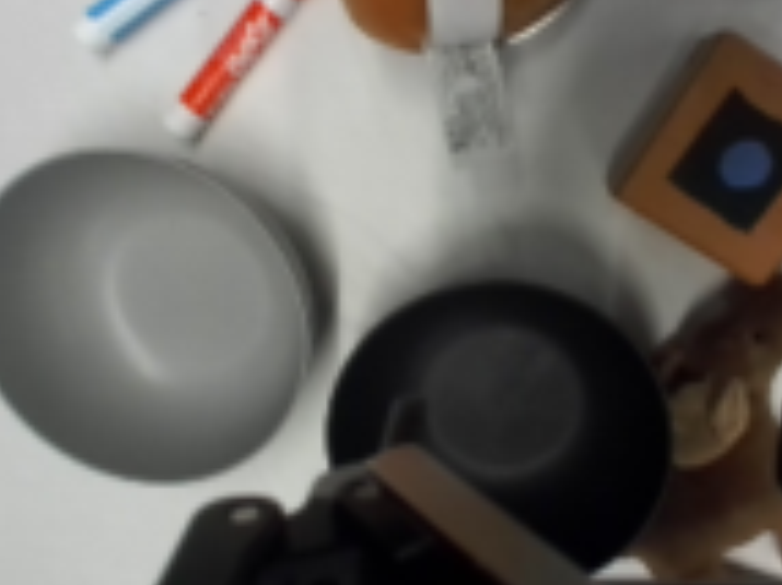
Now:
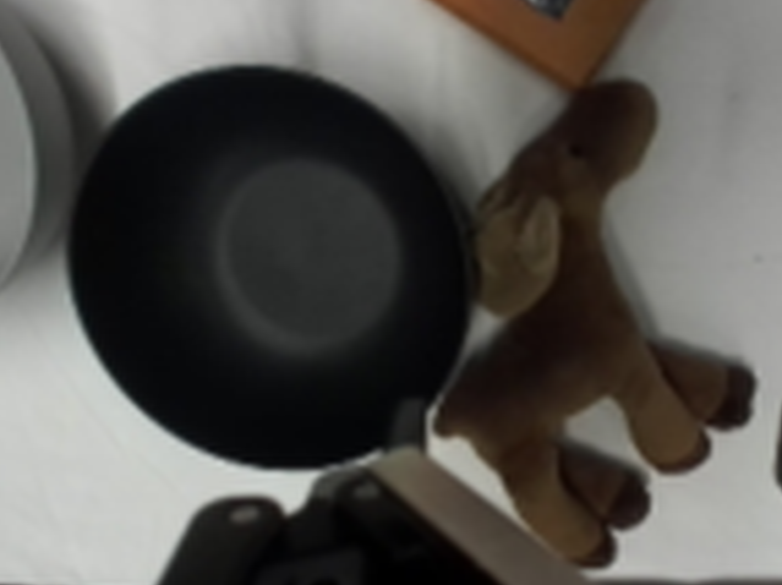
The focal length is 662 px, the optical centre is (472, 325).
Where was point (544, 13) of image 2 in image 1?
[734, 227]
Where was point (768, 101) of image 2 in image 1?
out of view
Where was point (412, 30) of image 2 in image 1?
[601, 222]
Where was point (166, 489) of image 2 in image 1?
out of view
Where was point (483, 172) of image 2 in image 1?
[655, 333]
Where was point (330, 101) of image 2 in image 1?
[552, 299]
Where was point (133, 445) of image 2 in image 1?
hidden
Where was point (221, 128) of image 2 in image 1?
[445, 309]
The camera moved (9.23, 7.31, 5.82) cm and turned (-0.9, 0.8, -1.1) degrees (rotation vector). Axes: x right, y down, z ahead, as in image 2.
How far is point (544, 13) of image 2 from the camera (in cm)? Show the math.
Same point in image 1: (734, 227)
Lens distortion: small
With the camera's turn undone = (734, 227) rotated by (0.9, -0.8, 1.1) degrees = (726, 222)
Parallax in y = 222 - 13 = 209 px
Pixels from centre = 222 - 325 = -103 px
Depth = (focal length × move down - pixels from centre × move ahead) / parallax = (662 × 7.31 - (-103) × 5.82) / 209 = (4839.22 - (-599.46)) / 209 = 5438.68 / 209 = 26.0 cm
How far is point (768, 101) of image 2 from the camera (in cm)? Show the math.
Same point in image 1: out of view, so can't triangulate
Depth by eye ≈ 29.7 cm
